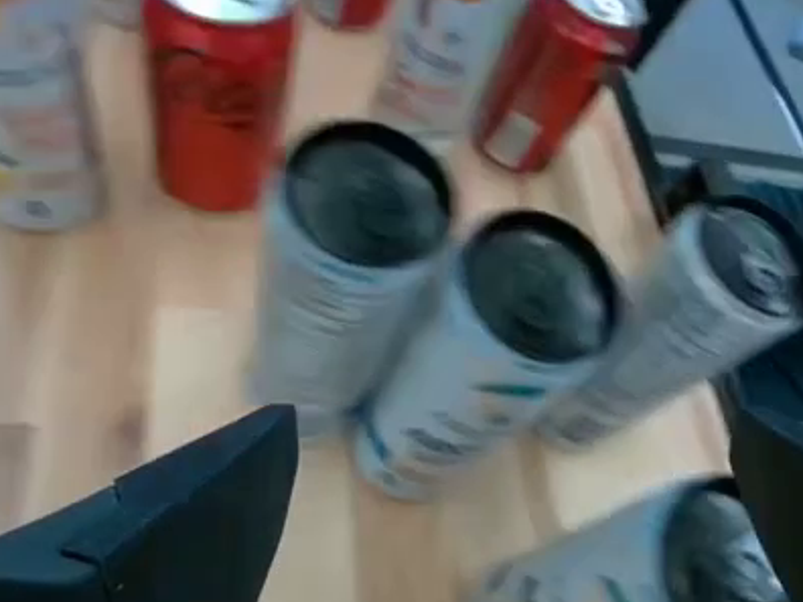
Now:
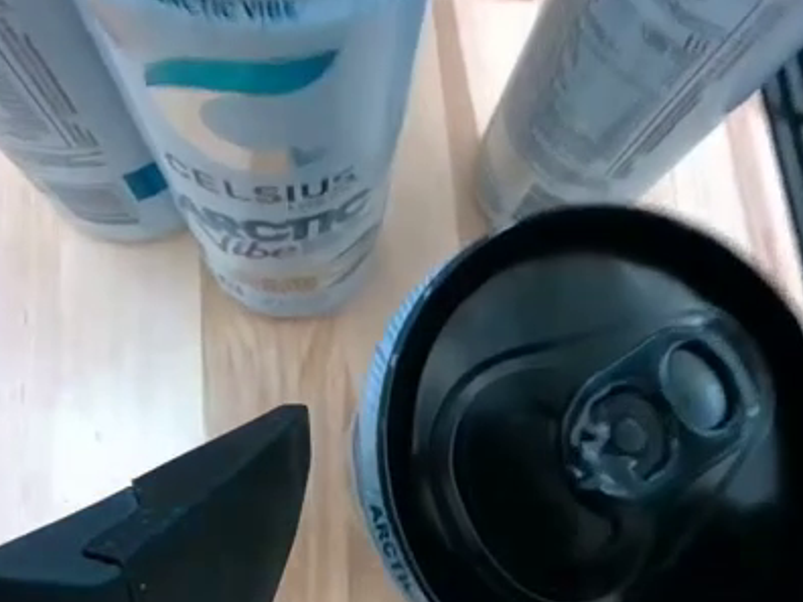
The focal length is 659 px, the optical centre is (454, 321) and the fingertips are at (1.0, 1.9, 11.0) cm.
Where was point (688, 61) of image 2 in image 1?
[690, 362]
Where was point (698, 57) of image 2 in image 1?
[696, 360]
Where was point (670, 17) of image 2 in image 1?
[686, 343]
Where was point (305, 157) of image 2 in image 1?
[500, 419]
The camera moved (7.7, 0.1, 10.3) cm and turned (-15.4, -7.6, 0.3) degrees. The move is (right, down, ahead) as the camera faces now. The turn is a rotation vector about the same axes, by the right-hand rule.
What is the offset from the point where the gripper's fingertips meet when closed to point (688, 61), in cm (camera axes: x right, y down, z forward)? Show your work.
Same point in image 1: (690, 362)
Lens distortion: small
Without the rotation = (690, 362) rotated by (15.4, 7.6, -0.3) degrees = (801, 178)
Shift in y = 178 − 61 = 117 px
Pixels from centre = 178 − 321 = -143 px
Depth = (focal length × move down − pixels from centre × move ahead) ÷ shift = (659 × 0.1 − (-143) × 10.3) ÷ 117 = (65.9 − (-1472.9)) ÷ 117 = 1538.8 ÷ 117 = 13.2 cm
Right of the camera = (x − centre x) × depth ÷ focal length = (688 − 454) × 13.2 ÷ 659 = 4.7 cm
Down from the camera = (y − centre y) × depth ÷ focal length = (61 − 321) × 13.2 ÷ 659 = -5.2 cm
Offset = (right, down, depth) − fingertips = (4.7, -5.2, 13.2) − (1.0, 1.9, 11.0) = (3.7, -7.1, 2.2) cm
Between the fingers? no
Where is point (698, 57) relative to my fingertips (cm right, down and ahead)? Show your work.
Same point in image 1: (696, 360)
Lens distortion: small
Without the rotation = (696, 360) rotated by (15.4, 7.6, -0.3) degrees = (808, 176)
Shift in y = 176 − 57 = 119 px
Pixels from centre = 176 − 321 = -145 px
Depth = (focal length × move down − pixels from centre × move ahead) ÷ shift = (659 × 0.1 − (-145) × 10.3) ÷ 119 = (65.9 − (-1493.5)) ÷ 119 = 1559.4 ÷ 119 = 13.1 cm
Right of the camera = (x − centre x) × depth ÷ focal length = (698 − 454) × 13.1 ÷ 659 = 4.9 cm
Down from the camera = (y − centre y) × depth ÷ focal length = (57 − 321) × 13.1 ÷ 659 = -5.2 cm
Offset = (right, down, depth) − fingertips = (4.9, -5.2, 13.1) − (1.0, 1.9, 11.0) = (3.9, -7.1, 2.1) cm
Between the fingers? no
